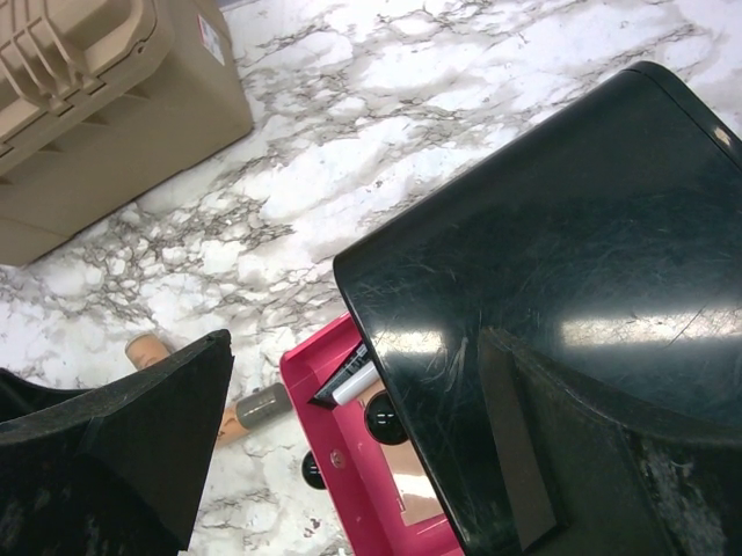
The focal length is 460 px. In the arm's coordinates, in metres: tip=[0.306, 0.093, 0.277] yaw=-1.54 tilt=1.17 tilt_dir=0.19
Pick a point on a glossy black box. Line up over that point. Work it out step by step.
Glossy black box: at (579, 232)
Where the gripper would land: (421, 362)
Error right in the picture ≈ 0.077 m
Error up in the picture ≈ 0.053 m
Picture right, in the arm's axes = (cos(yaw), sin(yaw)) = (cos(-1.54), sin(-1.54)) = (0.031, -1.000)
Picture up, in the arm's axes = (-sin(yaw), cos(yaw)) = (1.000, 0.031)
Move = error right × picture right + error up × picture up = 0.077 × (0.031, -1.000) + 0.053 × (1.000, 0.031) = (0.055, -0.075) m
Target = tip + move = (0.306, 0.093) + (0.055, -0.075) = (0.361, 0.018) m
Length of the move = √(0.055² + (-0.075)²) = 0.093 m
Lined up to begin with (within 0.02 m)? 0.093 ≥ 0.02, so no
